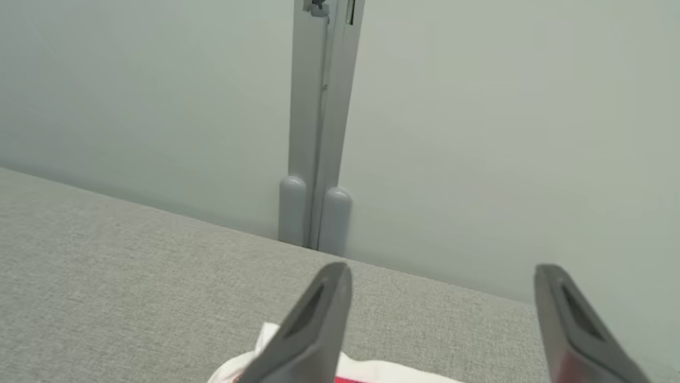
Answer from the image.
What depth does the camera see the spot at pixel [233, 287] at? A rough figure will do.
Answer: 33 cm
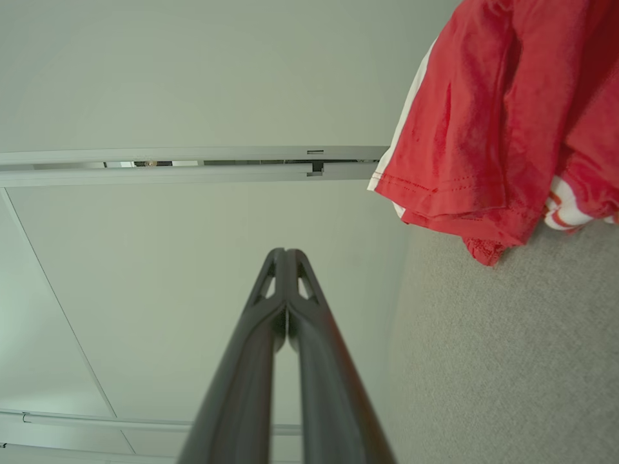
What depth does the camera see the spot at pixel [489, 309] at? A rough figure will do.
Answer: 20 cm
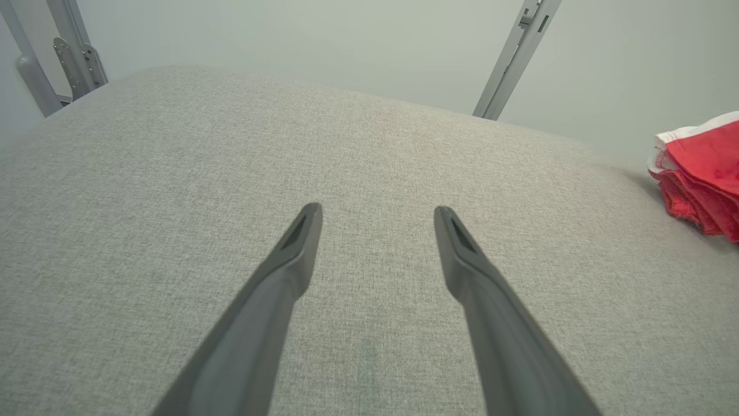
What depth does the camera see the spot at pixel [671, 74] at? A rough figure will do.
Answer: 63 cm
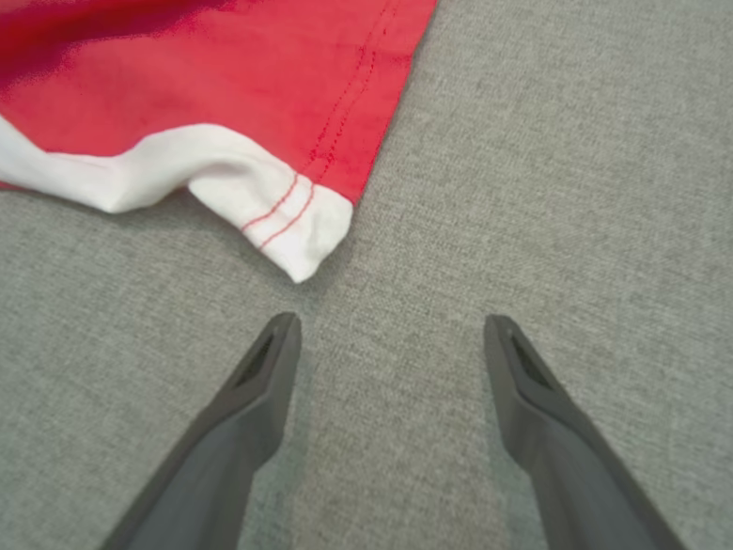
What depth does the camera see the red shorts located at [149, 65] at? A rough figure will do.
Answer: 15 cm
